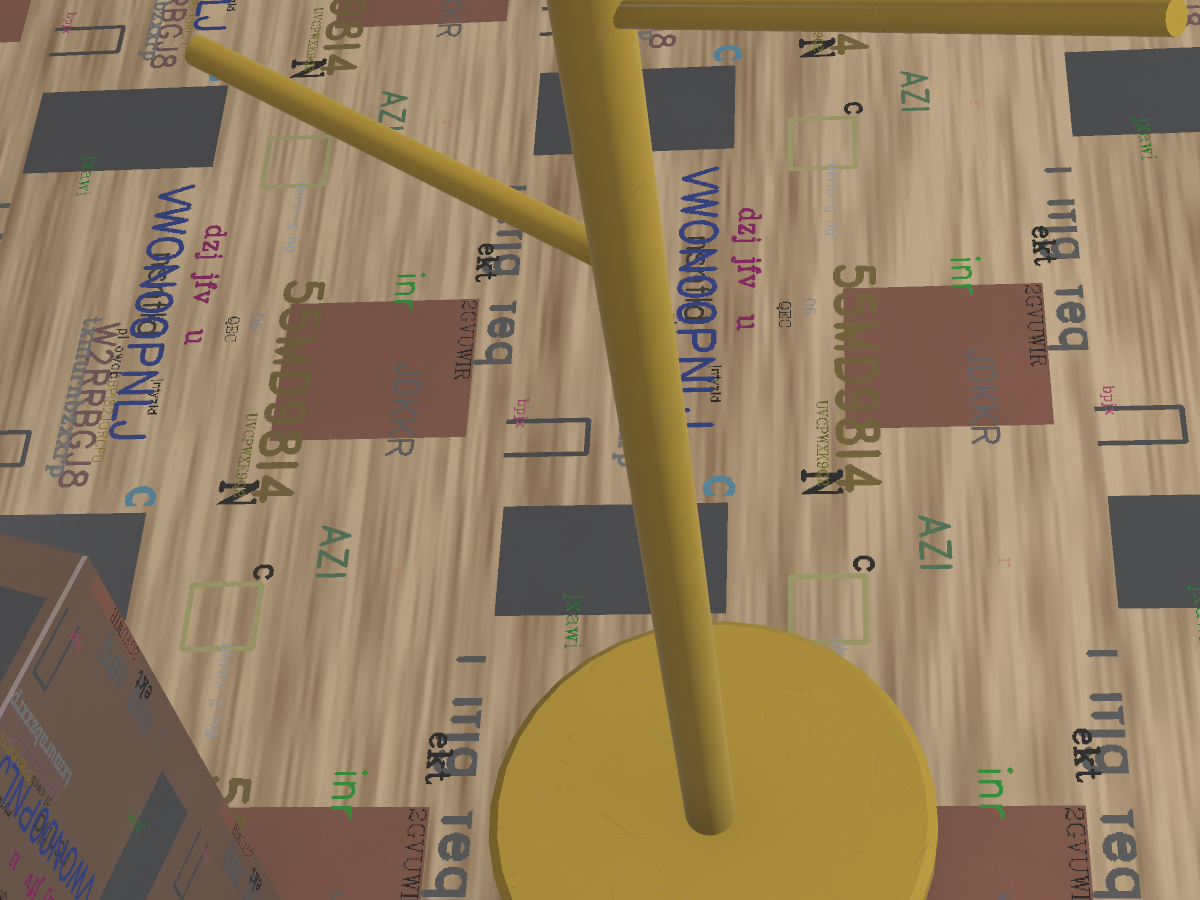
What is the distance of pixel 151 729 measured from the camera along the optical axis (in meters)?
0.564

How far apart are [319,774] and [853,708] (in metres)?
0.169

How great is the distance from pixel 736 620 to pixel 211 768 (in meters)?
0.174

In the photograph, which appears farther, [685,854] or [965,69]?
[965,69]

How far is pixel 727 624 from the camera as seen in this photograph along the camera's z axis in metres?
0.699

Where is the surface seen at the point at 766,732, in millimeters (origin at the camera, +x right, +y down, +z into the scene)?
(51, 86, 676)

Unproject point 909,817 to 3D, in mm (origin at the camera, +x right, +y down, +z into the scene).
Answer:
(91, 109, 655)

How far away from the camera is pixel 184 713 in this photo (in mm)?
717

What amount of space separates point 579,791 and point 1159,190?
0.312 m

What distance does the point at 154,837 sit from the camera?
0.580 meters

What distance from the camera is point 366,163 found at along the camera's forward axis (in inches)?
33.25

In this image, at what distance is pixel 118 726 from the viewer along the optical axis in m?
0.546

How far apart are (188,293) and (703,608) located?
0.331 metres

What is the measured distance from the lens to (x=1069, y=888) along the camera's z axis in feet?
2.141

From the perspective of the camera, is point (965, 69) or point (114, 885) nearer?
point (114, 885)

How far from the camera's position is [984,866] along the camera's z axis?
2.163 ft

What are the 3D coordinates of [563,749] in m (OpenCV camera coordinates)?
(-0.011, 0.092, 0.680)

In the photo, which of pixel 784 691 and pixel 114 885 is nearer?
pixel 114 885

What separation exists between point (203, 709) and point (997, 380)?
0.288 metres

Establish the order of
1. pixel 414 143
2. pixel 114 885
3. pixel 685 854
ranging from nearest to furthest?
pixel 414 143
pixel 114 885
pixel 685 854

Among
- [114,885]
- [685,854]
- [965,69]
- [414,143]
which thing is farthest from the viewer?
[965,69]

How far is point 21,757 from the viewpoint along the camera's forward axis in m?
0.503

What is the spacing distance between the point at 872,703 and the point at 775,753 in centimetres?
3.4
